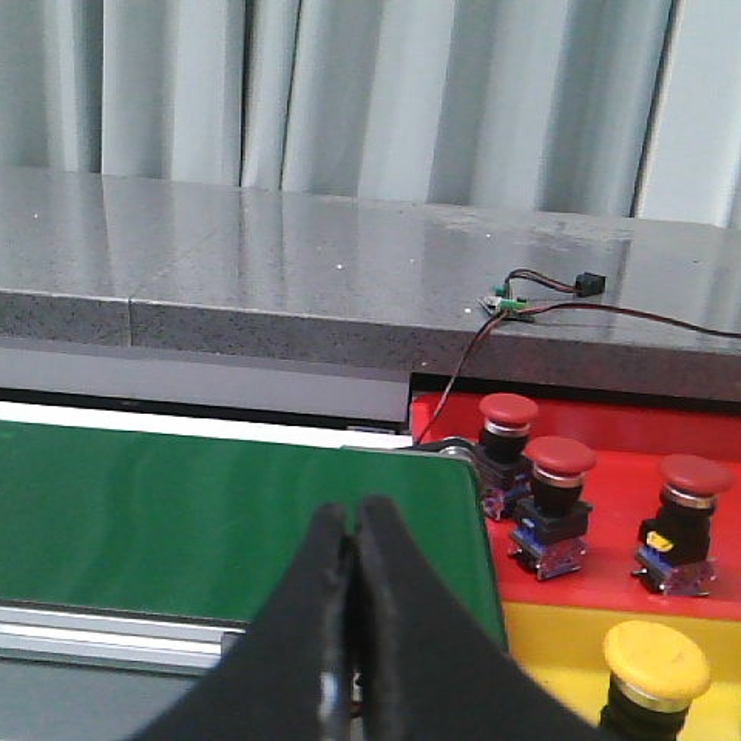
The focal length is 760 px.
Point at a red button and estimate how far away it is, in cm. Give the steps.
Location: (561, 456)
Edges: (527, 447), (593, 464)
Apparent size = sqrt((593 - 527)^2 + (464 - 447)^2) = 68 px
Actual size: about 3.6 cm
Distance from the camera = focal length * actual size / apparent size = 760 * 3.6 / 68 = 40.2 cm
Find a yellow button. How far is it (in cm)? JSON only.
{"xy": [647, 655], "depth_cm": 28.3}
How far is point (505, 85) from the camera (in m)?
1.165
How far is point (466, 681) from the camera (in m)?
0.068
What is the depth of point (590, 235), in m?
0.990
